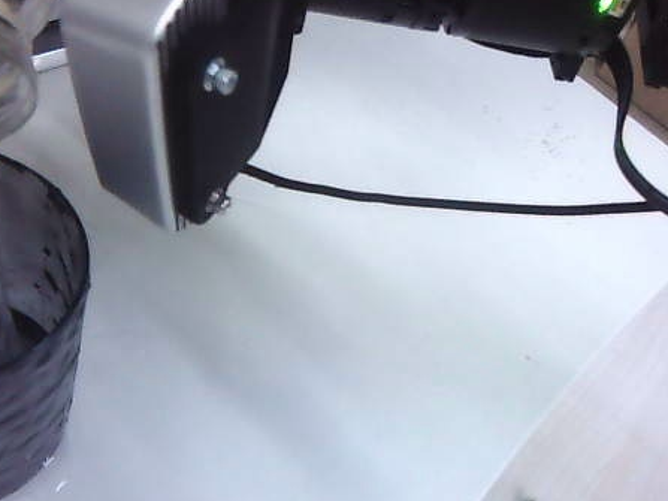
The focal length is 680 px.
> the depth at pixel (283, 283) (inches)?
13 inches.
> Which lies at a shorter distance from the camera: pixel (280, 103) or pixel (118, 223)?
Pixel (118, 223).
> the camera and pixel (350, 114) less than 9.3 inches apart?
Nope.
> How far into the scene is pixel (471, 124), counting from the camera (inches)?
18 inches.
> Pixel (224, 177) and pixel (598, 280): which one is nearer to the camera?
Pixel (224, 177).
